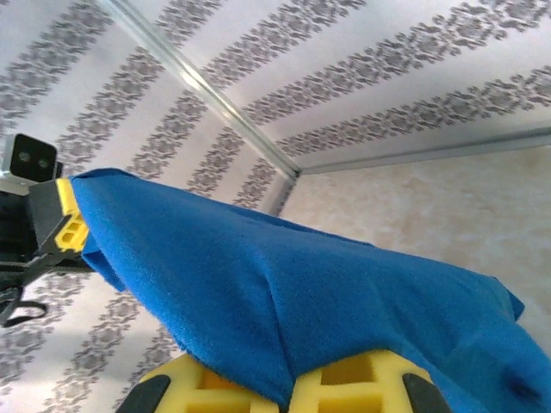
> Give me the range from the camera to point [182, 274]. (Unit: inches) Return JSON.
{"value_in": 3.2}
> How far away does point [373, 187] sit from the point where this was shot (inches)? Return JSON.
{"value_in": 28.3}
> Of the two, point [33, 268] and point [233, 21], which one is farther back? Return JSON.
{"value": "point [233, 21]"}
